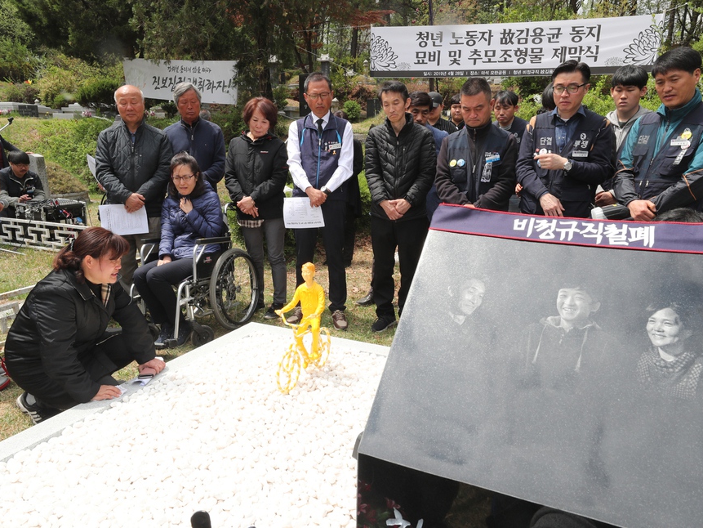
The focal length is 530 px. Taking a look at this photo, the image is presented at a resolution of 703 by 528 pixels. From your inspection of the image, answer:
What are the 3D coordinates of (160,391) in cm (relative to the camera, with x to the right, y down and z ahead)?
(-105, 70, 292)

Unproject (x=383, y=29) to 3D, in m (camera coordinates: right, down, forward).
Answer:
(0.41, -3.04, 6.85)

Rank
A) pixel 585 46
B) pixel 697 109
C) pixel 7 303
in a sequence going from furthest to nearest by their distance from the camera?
1. pixel 585 46
2. pixel 7 303
3. pixel 697 109

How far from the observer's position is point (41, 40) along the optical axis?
1364 cm

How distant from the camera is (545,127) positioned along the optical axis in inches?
130

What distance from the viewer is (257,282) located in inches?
169

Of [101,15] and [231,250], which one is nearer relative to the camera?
[231,250]

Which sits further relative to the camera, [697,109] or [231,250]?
[231,250]

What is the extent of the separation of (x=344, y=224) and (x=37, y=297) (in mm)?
2235

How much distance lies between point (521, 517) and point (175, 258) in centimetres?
310

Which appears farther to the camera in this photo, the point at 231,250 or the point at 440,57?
the point at 440,57

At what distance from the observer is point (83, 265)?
2.61 metres

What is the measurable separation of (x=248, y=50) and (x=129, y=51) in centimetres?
393

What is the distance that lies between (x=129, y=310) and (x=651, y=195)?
300cm

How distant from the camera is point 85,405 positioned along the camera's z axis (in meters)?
2.72

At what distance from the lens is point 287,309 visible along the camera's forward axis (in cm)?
302

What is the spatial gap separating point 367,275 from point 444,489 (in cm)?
425

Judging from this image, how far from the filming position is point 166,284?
3641 millimetres

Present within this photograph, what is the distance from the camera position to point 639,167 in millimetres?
3090

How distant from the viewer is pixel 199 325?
3.72 m

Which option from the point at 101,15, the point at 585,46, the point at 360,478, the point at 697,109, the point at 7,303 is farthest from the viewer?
the point at 101,15

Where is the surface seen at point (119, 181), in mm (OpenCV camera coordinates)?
(-1737, -621, 3965)

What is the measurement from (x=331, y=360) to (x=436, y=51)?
4902mm
